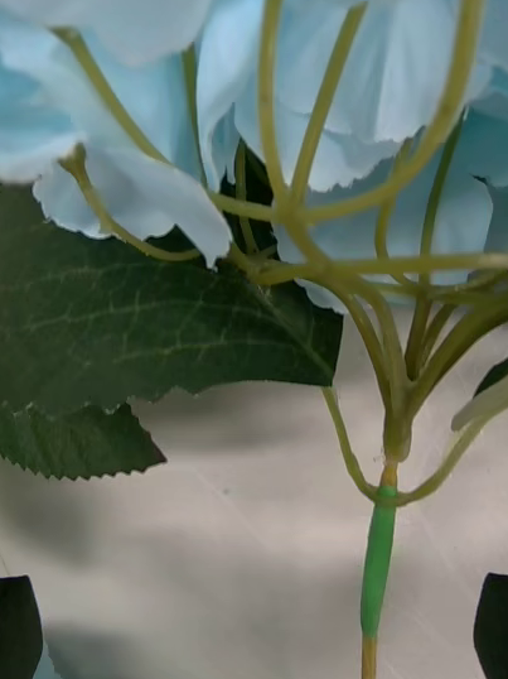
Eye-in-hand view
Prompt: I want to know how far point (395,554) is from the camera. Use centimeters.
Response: 12.9 cm

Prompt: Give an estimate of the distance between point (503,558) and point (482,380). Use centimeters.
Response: 4.9 cm

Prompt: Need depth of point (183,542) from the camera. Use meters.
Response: 0.134 m

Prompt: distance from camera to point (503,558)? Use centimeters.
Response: 12.6 cm

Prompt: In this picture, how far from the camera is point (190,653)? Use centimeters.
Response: 14.2 cm

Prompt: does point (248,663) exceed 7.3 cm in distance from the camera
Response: yes

